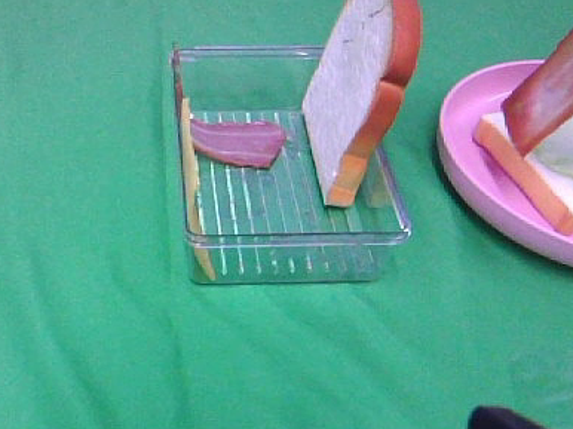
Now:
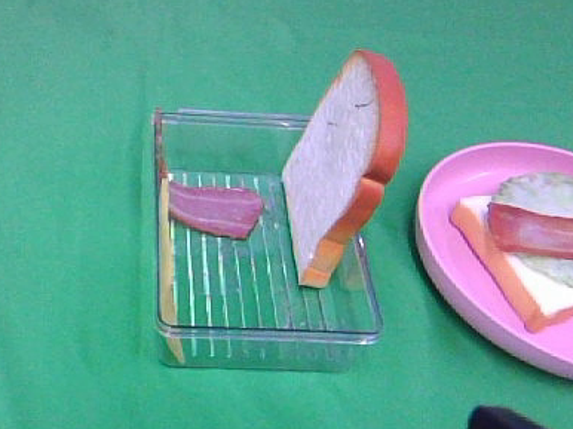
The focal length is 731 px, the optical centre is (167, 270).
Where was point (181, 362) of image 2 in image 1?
[212, 280]
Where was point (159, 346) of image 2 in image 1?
[189, 265]
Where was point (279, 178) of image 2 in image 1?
[299, 111]
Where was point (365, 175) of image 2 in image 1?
[383, 79]
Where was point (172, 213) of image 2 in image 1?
[196, 145]
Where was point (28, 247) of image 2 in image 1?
[57, 185]
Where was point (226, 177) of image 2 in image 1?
[246, 113]
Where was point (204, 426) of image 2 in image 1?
[238, 336]
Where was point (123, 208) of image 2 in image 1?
[147, 146]
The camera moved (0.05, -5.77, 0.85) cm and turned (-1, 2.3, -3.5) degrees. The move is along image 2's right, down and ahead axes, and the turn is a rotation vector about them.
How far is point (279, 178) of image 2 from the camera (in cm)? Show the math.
Same point in image 1: (299, 111)
Lens distortion: small
Corrected for the turn = (299, 111) rotated by (1, -2.3, 3.5) degrees = (279, 106)
Parallax in y = 106 - 178 = -72 px
Pixels from centre = 106 - 270 = -164 px
Depth = (focal length * move down - pixels from centre * move ahead) / parallax = (731 * (-5.77) - (-164) * 0.85) / (-72) = (-4217.87 - (-139.4)) / (-72) = -4078.47 / (-72) = 56.6 cm
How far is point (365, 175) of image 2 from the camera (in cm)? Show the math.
Same point in image 1: (383, 79)
Lens distortion: small
Corrected for the turn = (383, 79) rotated by (1, -2.3, 3.5) degrees = (364, 80)
Parallax in y = 80 - 175 = -95 px
Pixels from centre = 80 - 270 = -190 px
Depth = (focal length * move down - pixels from centre * move ahead) / parallax = (731 * (-5.77) - (-190) * 0.85) / (-95) = (-4217.87 - (-161.5)) / (-95) = -4056.37 / (-95) = 42.7 cm
